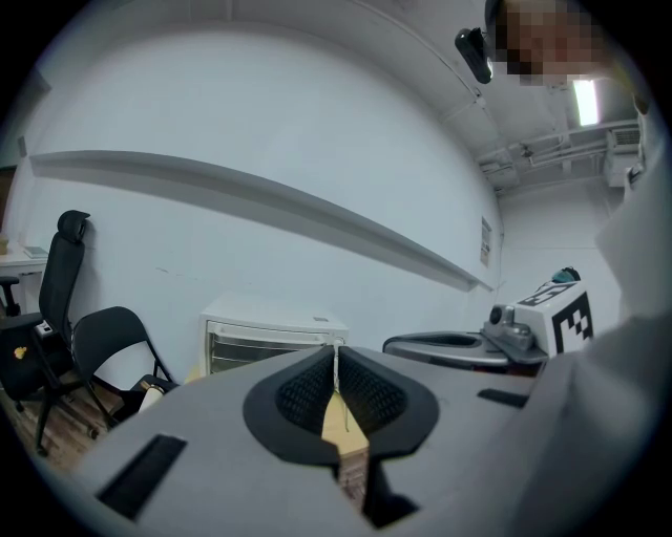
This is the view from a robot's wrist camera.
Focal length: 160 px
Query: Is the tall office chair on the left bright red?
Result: No, it's black.
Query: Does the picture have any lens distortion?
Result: Yes, strong fisheye distortion with dark corners.
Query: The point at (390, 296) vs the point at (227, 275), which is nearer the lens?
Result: point at (227, 275)
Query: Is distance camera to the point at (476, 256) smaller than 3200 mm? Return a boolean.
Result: True
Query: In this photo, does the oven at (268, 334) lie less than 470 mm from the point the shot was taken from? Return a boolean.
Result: True
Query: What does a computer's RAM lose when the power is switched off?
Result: The data stored in it.
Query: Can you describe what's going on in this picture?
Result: This is a wide fisheye view from a gripper, with its dark textured fingers in the foreground, in a room with plain white walls. Black chairs stand on the left, a white cabinet-like unit with a dark front opening sits near the middle, and a white block with a black-and-white marker pattern is on the right. A person with a pixelated face leans in at the upper right.
